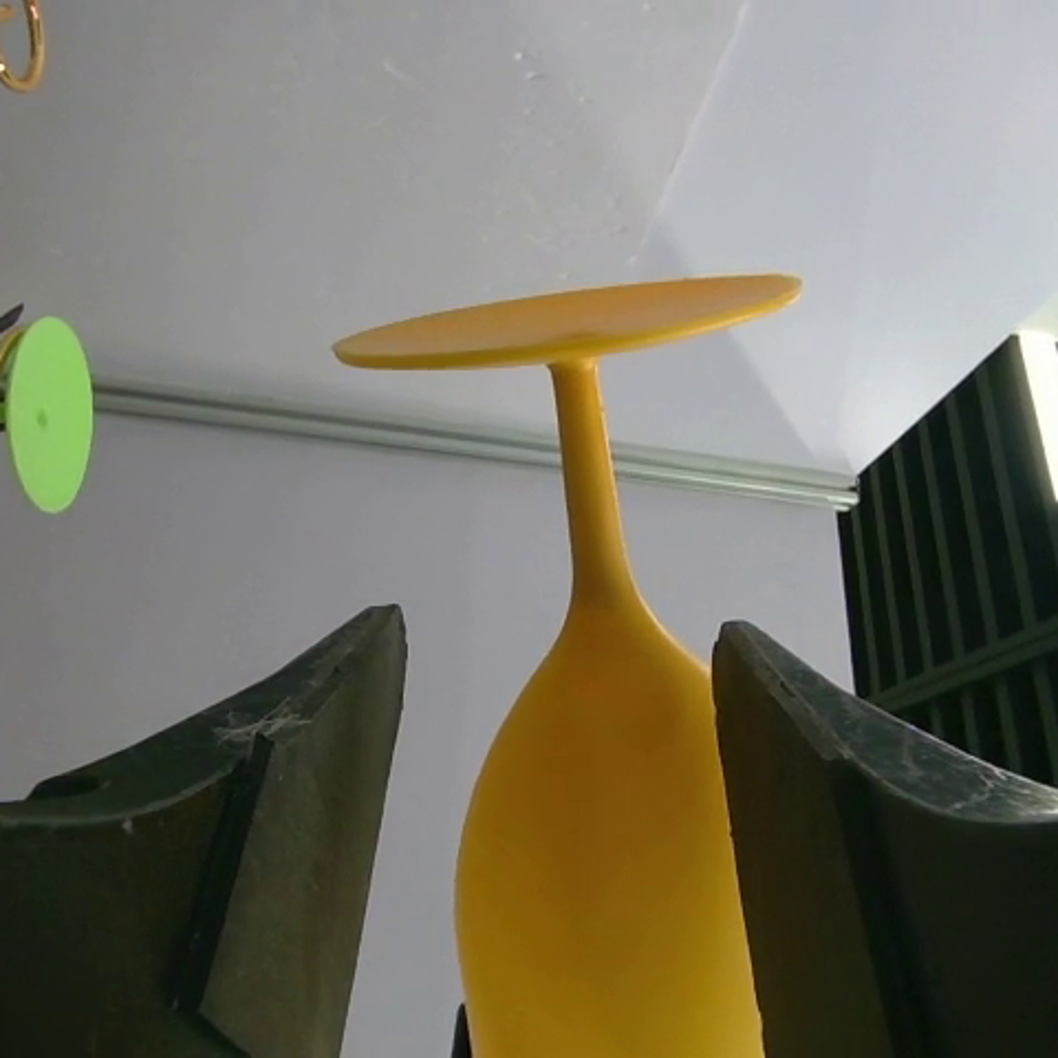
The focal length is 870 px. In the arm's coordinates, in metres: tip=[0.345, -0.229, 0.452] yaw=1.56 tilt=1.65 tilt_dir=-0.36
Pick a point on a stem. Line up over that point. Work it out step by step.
Stem: pixel (591, 490)
Where the gripper would land: (556, 630)
Offset right in the image ≈ 0.010 m
Offset up in the image ≈ -0.023 m, after correcting for the viewing angle (in raw pixels, the point is above the landing spot)
Image right, in the arm's axes = (cos(yaw), sin(yaw)) = (cos(1.56), sin(1.56)) = (0.011, 1.000)
Image up, in the arm's axes = (-sin(yaw), cos(yaw)) = (-1.000, 0.011)
Move = offset right × image right + offset up × image up = 0.010 × (0.011, 1.000) + (-0.023) × (-1.000, 0.011) = (0.023, 0.010) m
Target = tip + move = (0.345, -0.229) + (0.023, 0.010) = (0.368, -0.219) m
Distance to move = √(0.023² + 0.010²) = 0.025 m
Already lined up (within 0.02 m)? 0.025 ≥ 0.02, so no
